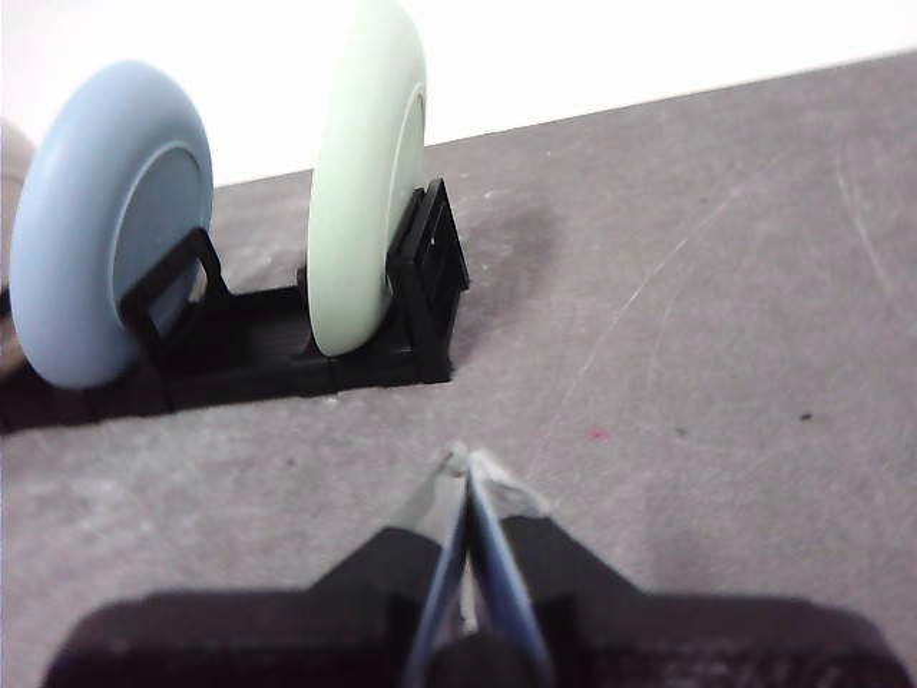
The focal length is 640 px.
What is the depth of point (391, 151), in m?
0.302
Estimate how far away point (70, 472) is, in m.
0.374
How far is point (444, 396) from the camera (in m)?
0.357
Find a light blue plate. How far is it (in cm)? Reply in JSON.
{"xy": [108, 217], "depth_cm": 33.0}
